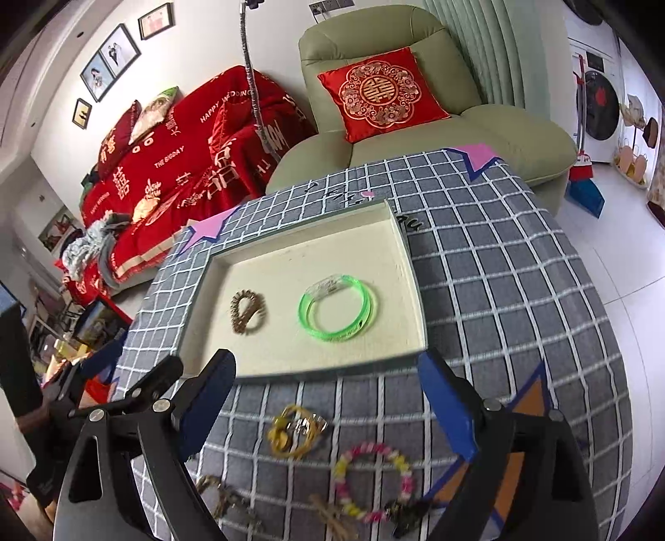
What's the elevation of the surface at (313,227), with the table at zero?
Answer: 0.8 inches
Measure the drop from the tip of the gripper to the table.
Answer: 4.1 inches
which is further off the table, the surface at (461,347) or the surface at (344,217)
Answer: the surface at (344,217)
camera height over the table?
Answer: 8.7 inches
